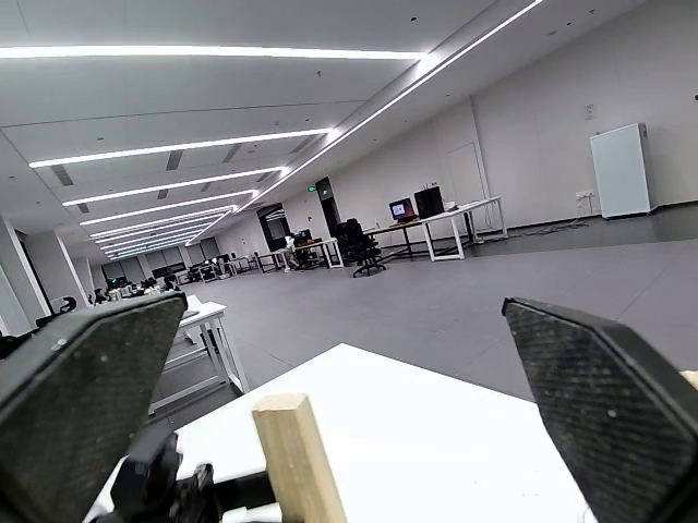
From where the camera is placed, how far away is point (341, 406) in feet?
2.01

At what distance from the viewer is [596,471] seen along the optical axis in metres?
0.06

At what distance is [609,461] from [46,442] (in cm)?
9.5

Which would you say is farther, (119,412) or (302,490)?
(302,490)

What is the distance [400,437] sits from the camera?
1.608 ft

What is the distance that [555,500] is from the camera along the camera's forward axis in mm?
333

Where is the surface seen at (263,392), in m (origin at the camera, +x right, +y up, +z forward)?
(-0.195, -0.260, 0.763)

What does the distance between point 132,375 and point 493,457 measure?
0.45 m

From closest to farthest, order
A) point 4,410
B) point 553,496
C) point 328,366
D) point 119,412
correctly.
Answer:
point 4,410, point 119,412, point 553,496, point 328,366

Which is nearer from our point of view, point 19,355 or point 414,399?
point 19,355

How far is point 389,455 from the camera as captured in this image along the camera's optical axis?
0.46 meters

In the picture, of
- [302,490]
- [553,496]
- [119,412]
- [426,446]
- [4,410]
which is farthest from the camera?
[426,446]

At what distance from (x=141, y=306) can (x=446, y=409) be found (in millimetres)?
530

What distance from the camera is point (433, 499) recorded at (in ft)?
1.23

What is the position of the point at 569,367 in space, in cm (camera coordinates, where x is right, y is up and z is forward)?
(4.8, -1.9, 7.1)

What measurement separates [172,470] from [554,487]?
0.37 meters

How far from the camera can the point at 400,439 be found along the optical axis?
485 millimetres

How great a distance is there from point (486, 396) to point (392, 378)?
0.19 meters

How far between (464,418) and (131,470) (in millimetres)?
434

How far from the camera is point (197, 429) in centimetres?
68.2

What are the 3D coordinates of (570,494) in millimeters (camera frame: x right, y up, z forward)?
(227, -218, 335)

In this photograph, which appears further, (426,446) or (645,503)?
(426,446)

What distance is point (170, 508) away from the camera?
207mm
